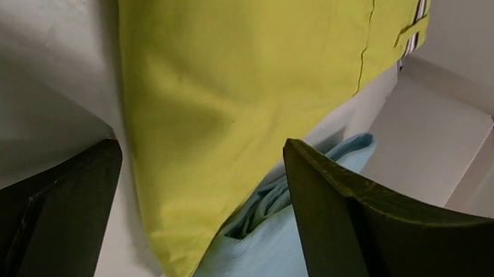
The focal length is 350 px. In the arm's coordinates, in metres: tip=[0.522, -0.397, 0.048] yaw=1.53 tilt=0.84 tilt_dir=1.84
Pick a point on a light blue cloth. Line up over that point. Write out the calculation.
Light blue cloth: pixel (251, 272)
Where the gripper would land: (195, 141)
Offset right in the picture ≈ 0.037 m
Offset up in the picture ≈ -0.150 m
Picture right, in the arm's axes = (cos(yaw), sin(yaw)) = (cos(1.53), sin(1.53)) = (0.041, 0.999)
Picture up, in the arm's axes = (-sin(yaw), cos(yaw)) = (-0.999, 0.041)
Move = offset right * picture right + offset up * picture up = 0.037 * (0.041, 0.999) + (-0.150) * (-0.999, 0.041) = (0.151, 0.031) m
Goal = tip + move = (0.522, -0.397) + (0.151, 0.031) = (0.673, -0.366) m
Distance to move = sqrt(0.151^2 + 0.031^2) = 0.154 m
Lined up to begin with (within 0.02 m)? 0.154 >= 0.02, so no
